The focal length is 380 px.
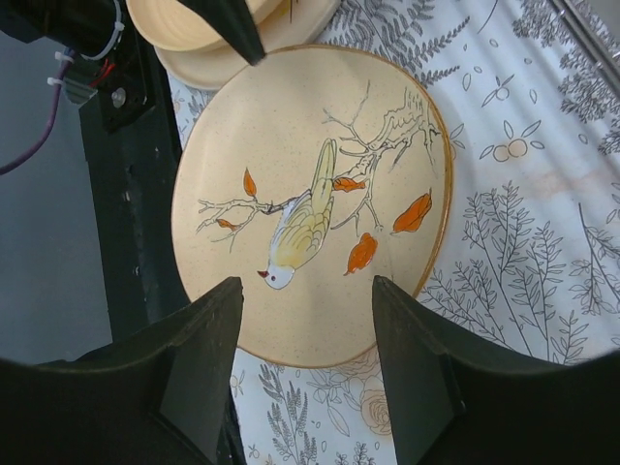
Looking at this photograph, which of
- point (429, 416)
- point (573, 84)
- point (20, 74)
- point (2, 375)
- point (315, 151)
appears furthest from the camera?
point (20, 74)

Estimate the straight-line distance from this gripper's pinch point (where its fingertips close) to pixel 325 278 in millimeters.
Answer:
90

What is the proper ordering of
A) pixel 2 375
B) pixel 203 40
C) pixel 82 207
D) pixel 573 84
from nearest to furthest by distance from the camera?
pixel 2 375, pixel 573 84, pixel 203 40, pixel 82 207

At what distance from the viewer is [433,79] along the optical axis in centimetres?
22.3

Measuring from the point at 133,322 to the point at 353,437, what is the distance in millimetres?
223

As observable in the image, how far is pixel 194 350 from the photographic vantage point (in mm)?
87

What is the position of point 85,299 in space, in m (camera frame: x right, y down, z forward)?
(-0.229, 0.064, 0.385)

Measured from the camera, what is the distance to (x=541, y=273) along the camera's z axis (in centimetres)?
19.0

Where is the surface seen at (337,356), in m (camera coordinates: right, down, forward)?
(0.015, 0.068, 0.216)

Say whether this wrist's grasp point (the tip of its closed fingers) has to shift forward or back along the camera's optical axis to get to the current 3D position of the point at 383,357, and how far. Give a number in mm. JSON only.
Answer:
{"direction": "back", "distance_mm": 23}

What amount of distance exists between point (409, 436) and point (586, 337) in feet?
0.450

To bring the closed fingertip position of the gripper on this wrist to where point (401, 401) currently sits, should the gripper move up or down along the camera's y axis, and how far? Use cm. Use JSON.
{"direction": "down", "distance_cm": 2.5}

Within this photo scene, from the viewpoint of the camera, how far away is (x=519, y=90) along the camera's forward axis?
20.0cm

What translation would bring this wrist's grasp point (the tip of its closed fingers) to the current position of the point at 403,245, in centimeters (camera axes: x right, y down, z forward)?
(5.3, -1.4, 6.1)

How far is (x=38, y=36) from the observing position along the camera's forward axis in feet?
1.067

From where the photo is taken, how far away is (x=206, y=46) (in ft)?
0.867

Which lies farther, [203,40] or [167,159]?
[167,159]

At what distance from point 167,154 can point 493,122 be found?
0.264 m

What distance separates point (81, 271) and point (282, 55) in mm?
304

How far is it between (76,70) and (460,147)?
1.406 feet

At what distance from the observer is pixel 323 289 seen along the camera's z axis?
0.782 ft

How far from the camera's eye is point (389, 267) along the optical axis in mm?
215

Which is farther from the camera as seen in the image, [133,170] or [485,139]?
[133,170]

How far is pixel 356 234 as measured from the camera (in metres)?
0.231

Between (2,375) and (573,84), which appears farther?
(573,84)

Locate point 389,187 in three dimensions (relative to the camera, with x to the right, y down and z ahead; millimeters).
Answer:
(46, -29, 222)

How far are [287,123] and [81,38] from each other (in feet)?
0.788
